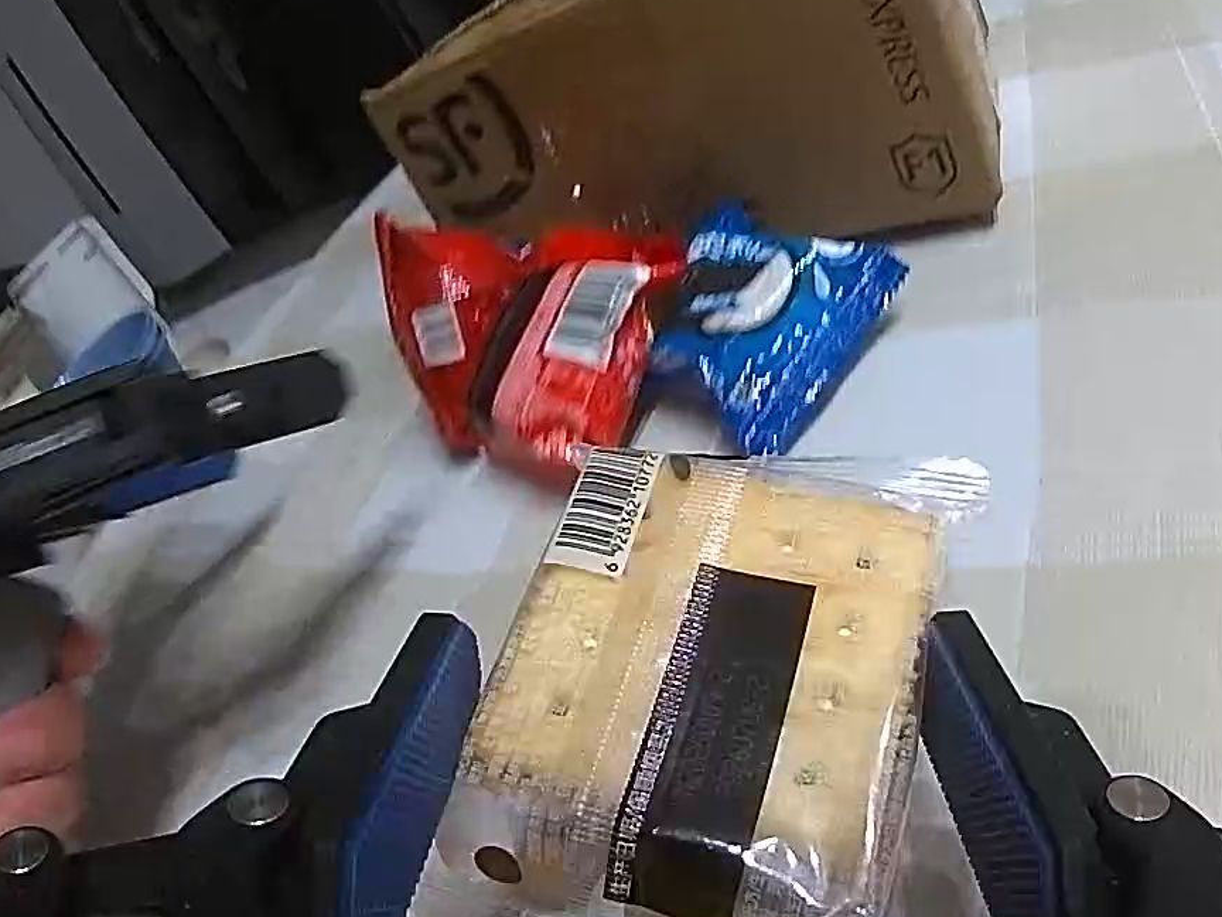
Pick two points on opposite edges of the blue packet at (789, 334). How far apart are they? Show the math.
True span ≈ 5.2 cm
Edge pixels: (686, 271), (848, 370)
Apparent span = √((848 − 686)² + (370 − 271)²) = 190 px
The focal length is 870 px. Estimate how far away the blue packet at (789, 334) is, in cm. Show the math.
Distance from the camera = focal length × true span ÷ apparent span = 870 × 5.2 ÷ 190 = 23.8 cm
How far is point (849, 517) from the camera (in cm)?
13.7
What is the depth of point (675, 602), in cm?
12.9
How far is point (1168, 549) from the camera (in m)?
0.159
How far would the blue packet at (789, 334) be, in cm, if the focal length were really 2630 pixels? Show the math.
Distance from the camera = focal length × true span ÷ apparent span = 2630 × 5.2 ÷ 190 = 72.0 cm
